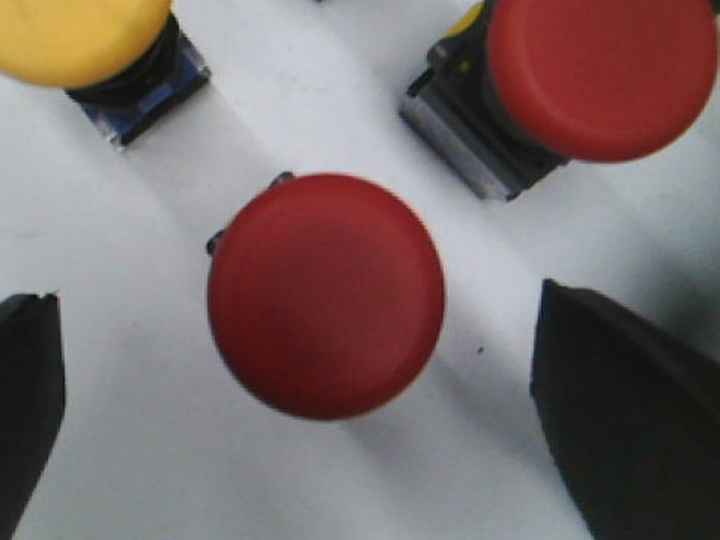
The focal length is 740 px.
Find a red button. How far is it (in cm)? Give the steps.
Position in the image: (325, 286)
Opposite edges: (326, 175), (326, 418)
Span in the image = 418 - 175 = 243 px
Real span ≈ 3.8 cm
Distance from the camera = focal length × real span / span in the image = 740 × 3.8 / 243 = 11.6 cm
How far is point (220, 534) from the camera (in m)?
0.182
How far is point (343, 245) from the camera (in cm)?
11.7
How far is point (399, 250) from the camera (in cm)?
11.7
